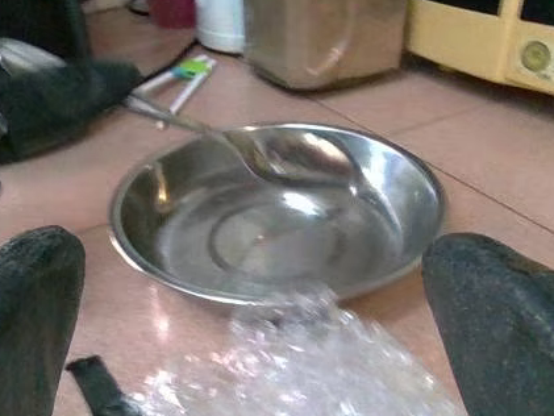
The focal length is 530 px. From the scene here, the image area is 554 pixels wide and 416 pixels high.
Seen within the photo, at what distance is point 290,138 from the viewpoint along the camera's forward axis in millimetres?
316

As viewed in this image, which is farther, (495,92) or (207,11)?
(207,11)

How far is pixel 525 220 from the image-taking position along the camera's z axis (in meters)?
0.286

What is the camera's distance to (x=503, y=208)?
29.6cm

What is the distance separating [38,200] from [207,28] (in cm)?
29.0

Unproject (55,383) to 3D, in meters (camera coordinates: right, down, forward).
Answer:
(-0.036, 0.028, 0.081)

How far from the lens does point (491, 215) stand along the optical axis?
292mm

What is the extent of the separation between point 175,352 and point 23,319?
15.4 cm

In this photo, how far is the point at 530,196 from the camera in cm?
30.4

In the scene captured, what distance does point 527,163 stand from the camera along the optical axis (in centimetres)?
33.4

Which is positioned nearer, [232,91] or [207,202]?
[207,202]

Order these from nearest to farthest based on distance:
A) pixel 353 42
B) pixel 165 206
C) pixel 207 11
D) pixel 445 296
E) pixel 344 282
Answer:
pixel 445 296 → pixel 344 282 → pixel 165 206 → pixel 353 42 → pixel 207 11

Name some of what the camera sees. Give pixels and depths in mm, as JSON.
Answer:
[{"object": "spoon", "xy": [259, 152], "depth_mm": 322}]

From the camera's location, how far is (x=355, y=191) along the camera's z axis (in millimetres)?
300

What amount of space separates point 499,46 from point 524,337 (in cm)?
35.2

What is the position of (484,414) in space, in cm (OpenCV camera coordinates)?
(3.1, 3.1, 8.1)

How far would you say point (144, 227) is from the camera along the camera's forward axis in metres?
0.273

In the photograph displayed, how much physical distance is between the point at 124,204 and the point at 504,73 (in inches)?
10.92
